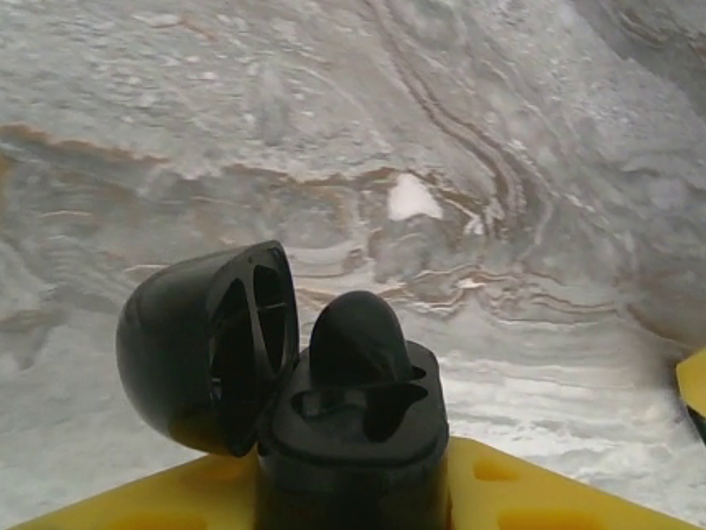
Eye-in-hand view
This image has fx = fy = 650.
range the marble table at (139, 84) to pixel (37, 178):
43 millimetres
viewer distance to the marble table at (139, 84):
201 millimetres
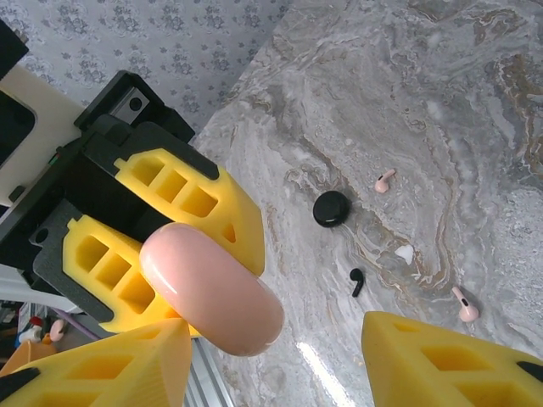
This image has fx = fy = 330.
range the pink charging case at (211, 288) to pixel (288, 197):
412 millimetres
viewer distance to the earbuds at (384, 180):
399 millimetres
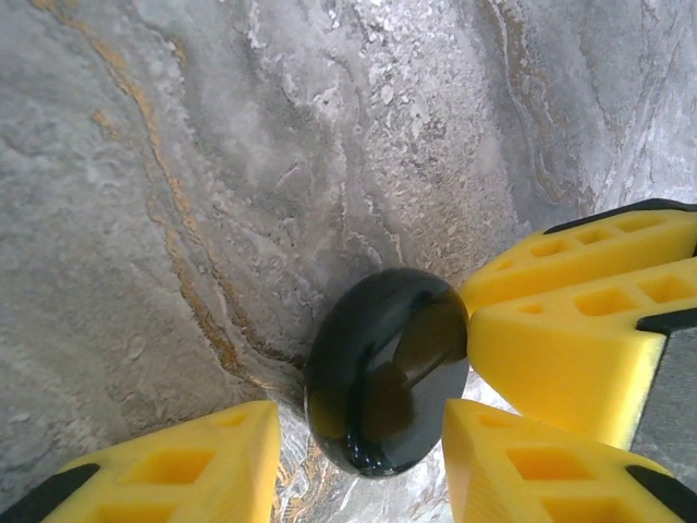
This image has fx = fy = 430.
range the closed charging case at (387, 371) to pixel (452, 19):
88 millimetres
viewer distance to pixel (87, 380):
67 millimetres
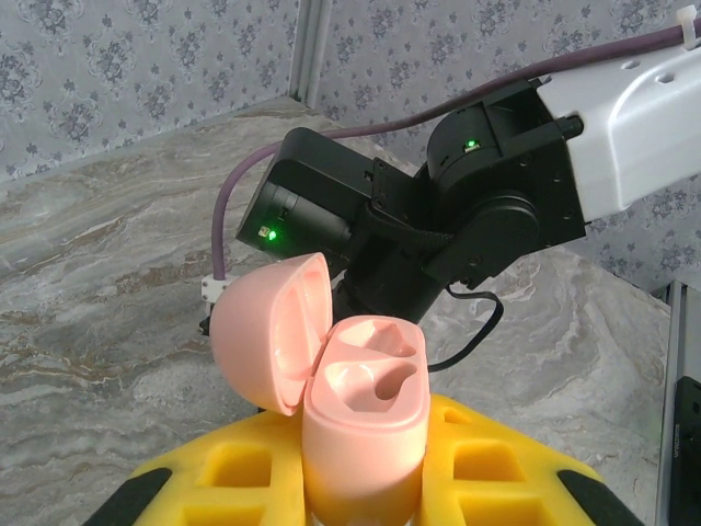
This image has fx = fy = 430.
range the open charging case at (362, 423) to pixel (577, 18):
686 millimetres
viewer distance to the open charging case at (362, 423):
61 millimetres
